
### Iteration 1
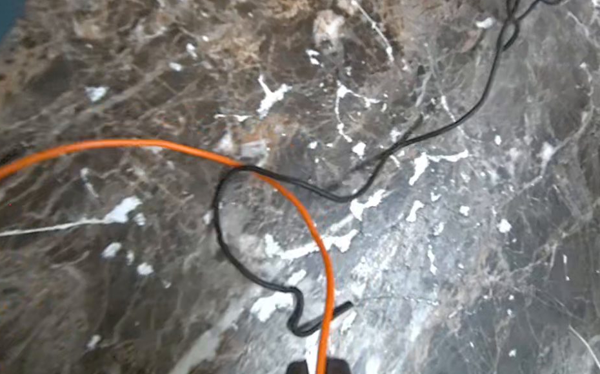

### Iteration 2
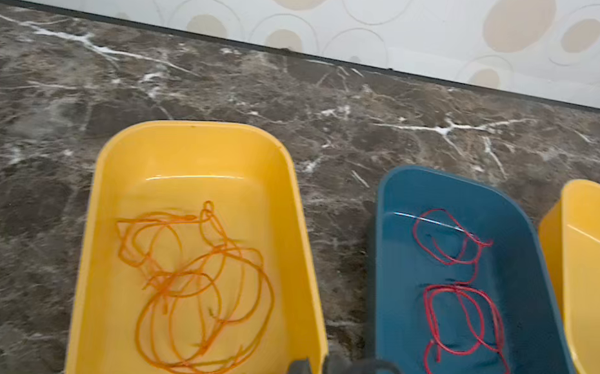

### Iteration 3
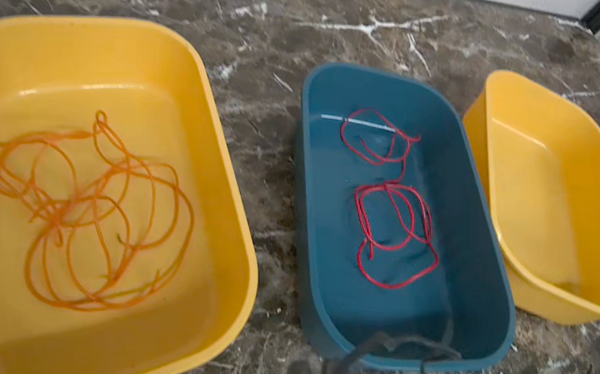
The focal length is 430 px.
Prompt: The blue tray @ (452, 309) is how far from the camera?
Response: 14.9 inches, roughly.

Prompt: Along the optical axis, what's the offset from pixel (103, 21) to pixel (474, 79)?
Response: My estimate is 9.2 inches.

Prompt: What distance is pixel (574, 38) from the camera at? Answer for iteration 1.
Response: I'd say 7.8 inches.

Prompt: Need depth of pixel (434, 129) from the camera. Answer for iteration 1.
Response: Maybe 6.6 inches.

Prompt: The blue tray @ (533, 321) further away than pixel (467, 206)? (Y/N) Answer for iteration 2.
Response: N

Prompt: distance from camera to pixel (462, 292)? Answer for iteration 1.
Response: 6.4 inches or so.

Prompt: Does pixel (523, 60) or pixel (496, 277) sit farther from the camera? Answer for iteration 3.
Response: Pixel (523, 60) is the farther one.

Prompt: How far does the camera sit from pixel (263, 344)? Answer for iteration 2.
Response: The camera is 14.5 inches from pixel (263, 344).

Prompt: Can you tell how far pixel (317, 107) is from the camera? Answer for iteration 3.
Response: Estimated at 16.5 inches.

